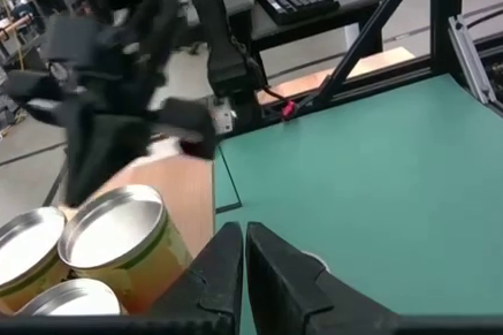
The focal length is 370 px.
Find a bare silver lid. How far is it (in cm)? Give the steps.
Pixel: (117, 221)
Edges: (59, 252), (162, 201)
Size in pixels = sqrt((162 - 59)**2 + (252 - 201)**2) = 115 px
True size ~ 6.6 cm
Depth = focal length * true size / size in pixels = 370 * 6.6 / 115 = 21.2 cm
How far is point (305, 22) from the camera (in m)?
0.983
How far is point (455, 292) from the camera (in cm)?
36.6
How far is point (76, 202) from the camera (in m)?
0.287
